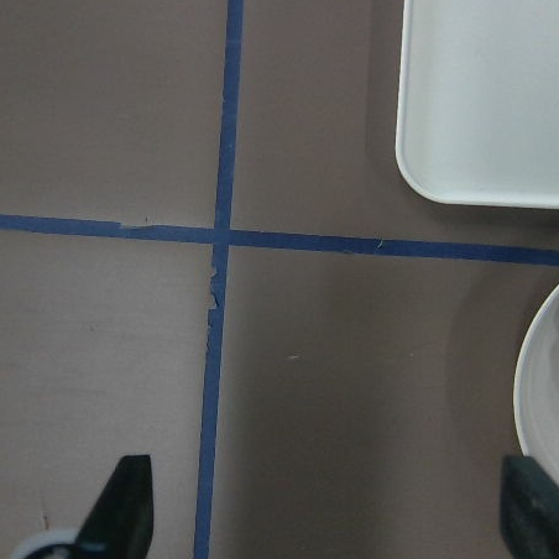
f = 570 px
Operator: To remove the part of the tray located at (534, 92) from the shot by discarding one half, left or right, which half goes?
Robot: Right
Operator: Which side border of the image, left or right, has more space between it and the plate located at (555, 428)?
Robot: Left
